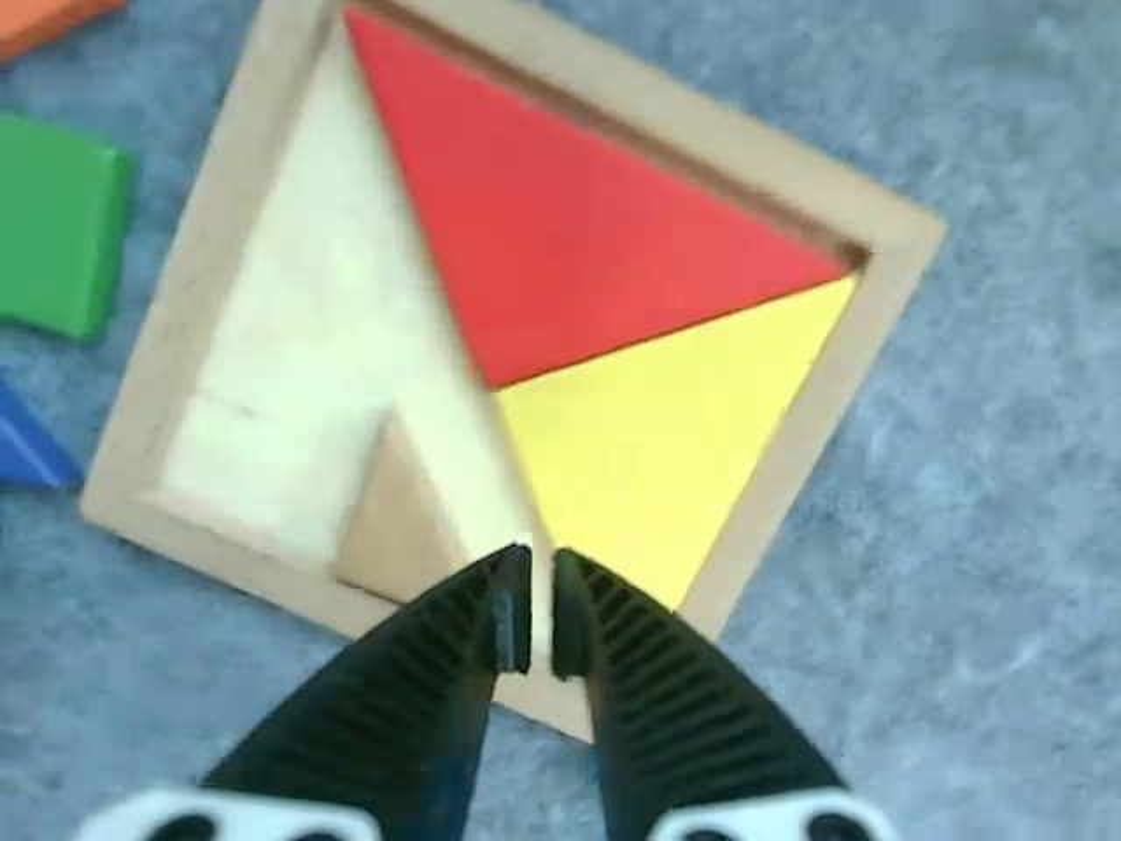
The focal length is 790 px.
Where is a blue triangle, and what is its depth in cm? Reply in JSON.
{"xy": [32, 459], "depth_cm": 14.7}
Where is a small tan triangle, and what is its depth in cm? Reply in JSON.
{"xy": [398, 547], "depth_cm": 15.5}
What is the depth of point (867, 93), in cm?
13.9
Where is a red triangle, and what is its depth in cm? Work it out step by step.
Position in the image: (578, 253)
Opposite edges: (478, 364), (598, 137)
Apparent size = sqrt((598 - 478)^2 + (364 - 137)^2) = 257 px
True size ≈ 4.4 cm
Depth = focal length * true size / apparent size = 790 * 4.4 / 257 = 13.5 cm
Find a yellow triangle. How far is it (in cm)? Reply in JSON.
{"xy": [640, 442], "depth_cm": 14.3}
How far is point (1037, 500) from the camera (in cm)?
15.3
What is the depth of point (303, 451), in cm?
15.2
